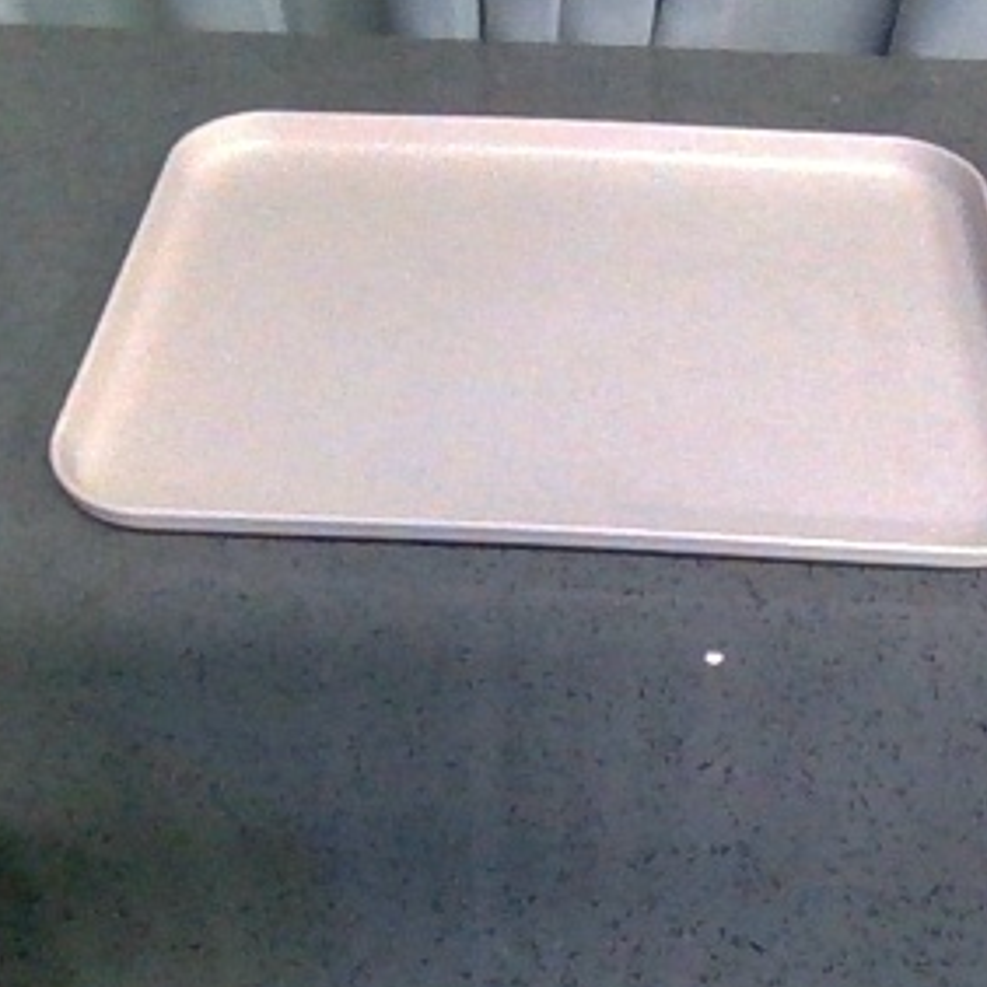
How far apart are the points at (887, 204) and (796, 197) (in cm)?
5.4
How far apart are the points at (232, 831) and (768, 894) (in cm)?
13.7
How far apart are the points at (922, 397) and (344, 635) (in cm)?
21.3
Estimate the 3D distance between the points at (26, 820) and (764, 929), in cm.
18.8
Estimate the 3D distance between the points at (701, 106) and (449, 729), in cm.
33.8
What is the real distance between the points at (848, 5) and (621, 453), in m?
0.325
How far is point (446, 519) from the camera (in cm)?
42.6
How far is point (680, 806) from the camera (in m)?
0.354
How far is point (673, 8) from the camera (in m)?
0.595
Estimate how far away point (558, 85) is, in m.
0.576
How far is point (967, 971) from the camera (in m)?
0.330
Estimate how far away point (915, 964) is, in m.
0.330
